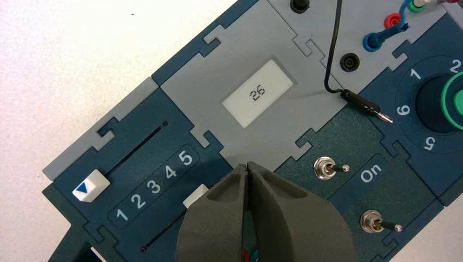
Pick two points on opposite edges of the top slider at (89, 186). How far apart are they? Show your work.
True span ≈ 1.4 cm
Edge pixels: (83, 180), (98, 195)
Span in pixels = √((98 - 83)² + (195 - 180)²) = 21 px
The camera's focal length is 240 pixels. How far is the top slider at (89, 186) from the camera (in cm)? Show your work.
Depth = focal length × true span / span in pixels = 240 × 1.4 / 21 = 16.0 cm
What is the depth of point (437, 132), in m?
0.176
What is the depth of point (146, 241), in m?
0.166
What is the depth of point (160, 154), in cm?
16.6
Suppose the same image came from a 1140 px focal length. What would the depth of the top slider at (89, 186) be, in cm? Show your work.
Depth = focal length × true span / span in pixels = 1140 × 1.4 / 21 = 76.0 cm
